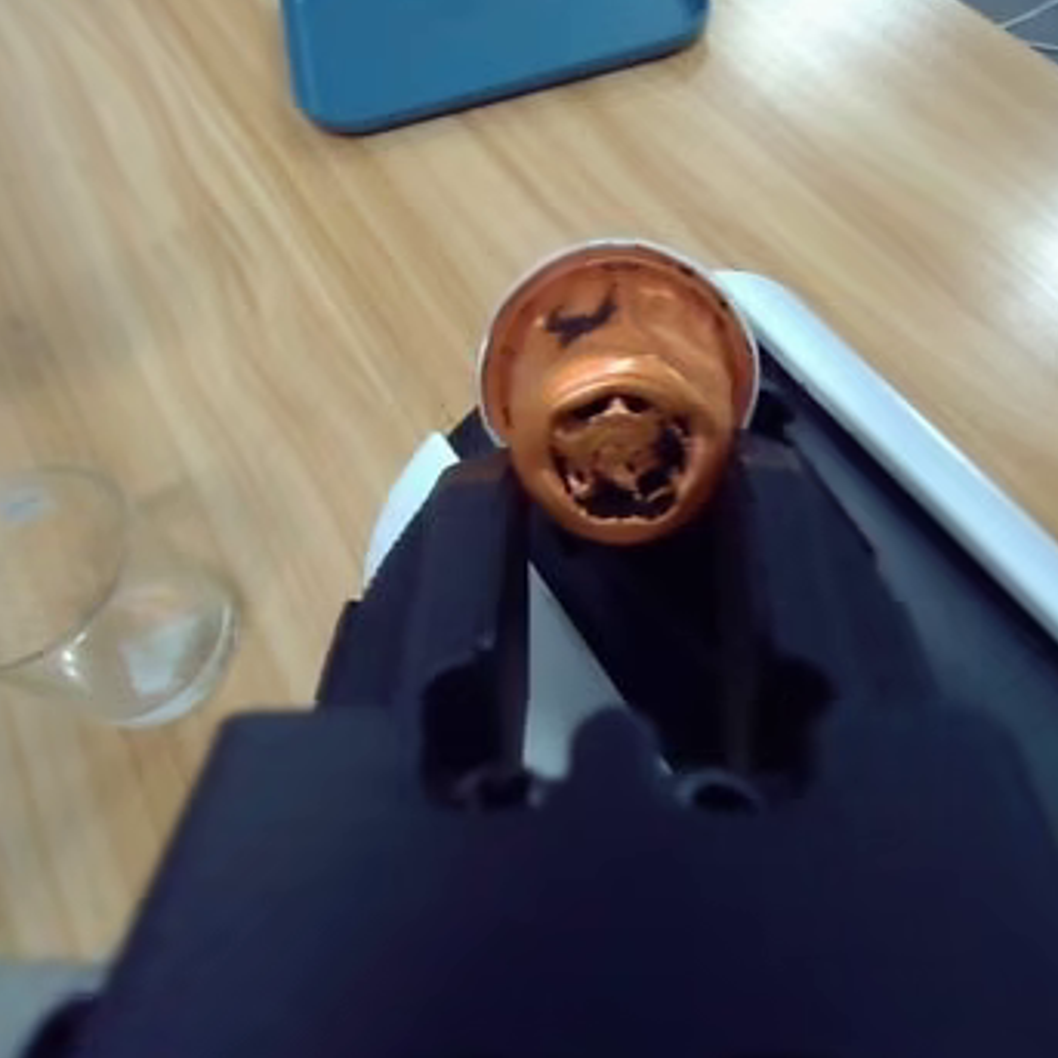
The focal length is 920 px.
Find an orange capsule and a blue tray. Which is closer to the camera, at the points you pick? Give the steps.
Orange capsule: pixel (618, 368), depth ≈ 10.1 cm
Blue tray: pixel (467, 7), depth ≈ 56.0 cm
Compare the depths: 10.1 < 56.0
Closer to the camera: orange capsule
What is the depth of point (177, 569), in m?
0.339
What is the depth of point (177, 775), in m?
0.346
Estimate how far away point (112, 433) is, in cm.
42.8
